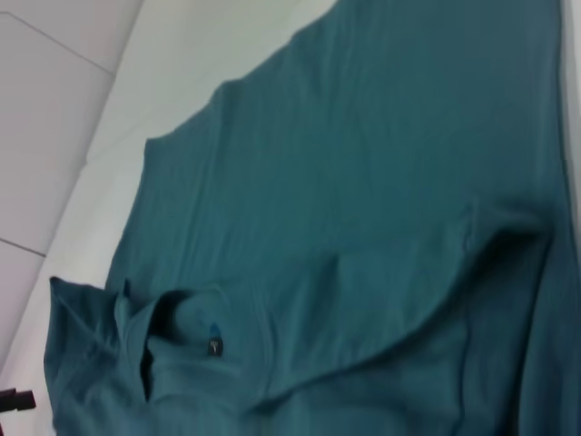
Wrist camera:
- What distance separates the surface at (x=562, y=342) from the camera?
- Around 22.2 centimetres.
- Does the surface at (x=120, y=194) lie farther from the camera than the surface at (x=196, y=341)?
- yes
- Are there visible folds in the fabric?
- Yes, the fabric has visible folds.
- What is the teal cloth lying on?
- A pale, whitish surface
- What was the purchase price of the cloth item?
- The purchase price cannot be determined from the photo.
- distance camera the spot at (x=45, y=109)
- The camera is 99.5 centimetres from the spot at (x=45, y=109).
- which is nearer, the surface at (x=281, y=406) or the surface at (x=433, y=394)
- The surface at (x=433, y=394), I think.
